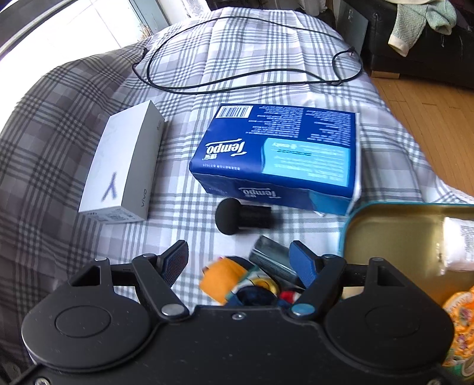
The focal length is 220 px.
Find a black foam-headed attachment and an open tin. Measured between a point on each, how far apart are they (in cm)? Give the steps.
Black foam-headed attachment: pixel (237, 219), depth ≈ 21.2 cm
Open tin: pixel (400, 231), depth ≈ 17.9 cm
Offset across the image ≈ 16.6 cm
Depth offset = 21.2 - 17.9 = 3.3 cm
Distance = sqrt(offset across the image^2 + depth offset^2) = sqrt(16.6^2 + 3.3^2) = 16.9 cm
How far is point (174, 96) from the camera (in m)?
0.376
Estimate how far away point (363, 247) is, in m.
0.187
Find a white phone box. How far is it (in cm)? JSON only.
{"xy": [121, 166], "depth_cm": 25.5}
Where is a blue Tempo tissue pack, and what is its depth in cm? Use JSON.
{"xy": [275, 154], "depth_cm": 18.9}
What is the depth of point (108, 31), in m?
1.162
